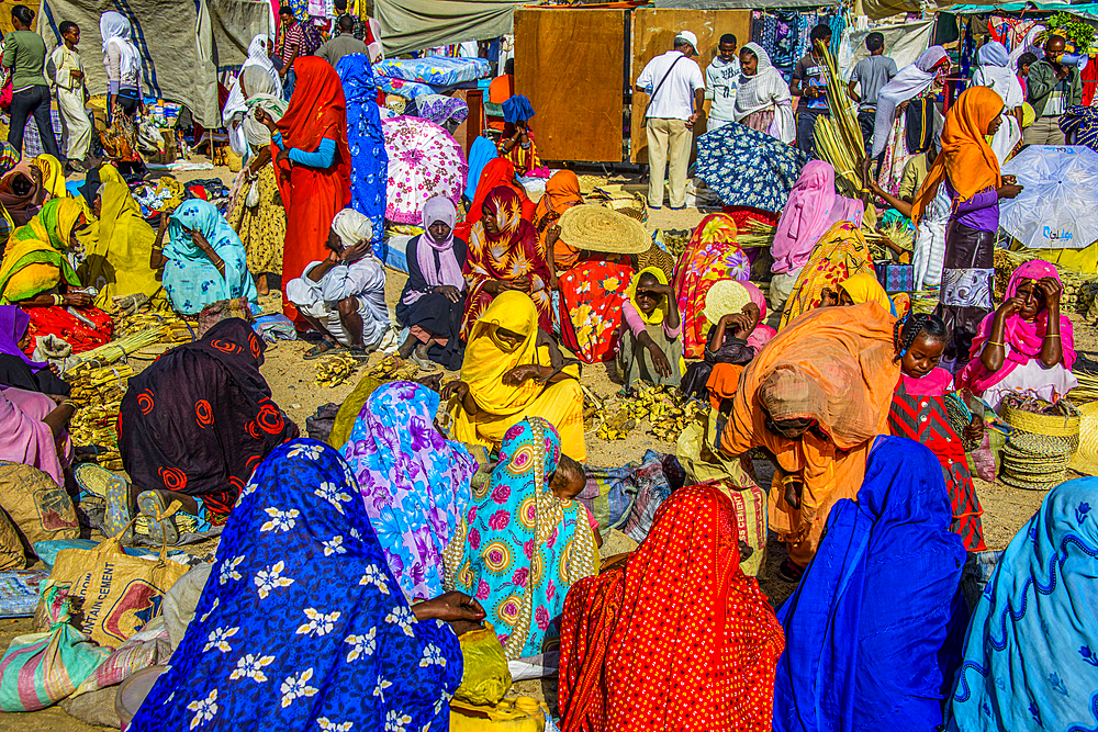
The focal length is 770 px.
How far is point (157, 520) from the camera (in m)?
4.44
